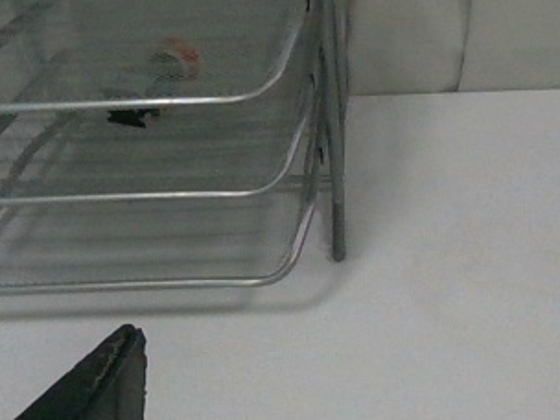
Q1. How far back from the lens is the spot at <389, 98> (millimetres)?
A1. I'd say 716 millimetres.

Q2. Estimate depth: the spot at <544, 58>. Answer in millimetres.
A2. Its depth is about 703 millimetres.

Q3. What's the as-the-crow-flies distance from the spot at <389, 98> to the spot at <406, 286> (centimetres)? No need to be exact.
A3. Somewhere around 27 centimetres.

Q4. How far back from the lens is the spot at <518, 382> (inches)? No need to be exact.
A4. About 17 inches from the camera.

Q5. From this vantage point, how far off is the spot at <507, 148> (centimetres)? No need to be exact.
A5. Roughly 63 centimetres.

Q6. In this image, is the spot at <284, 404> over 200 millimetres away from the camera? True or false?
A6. True.

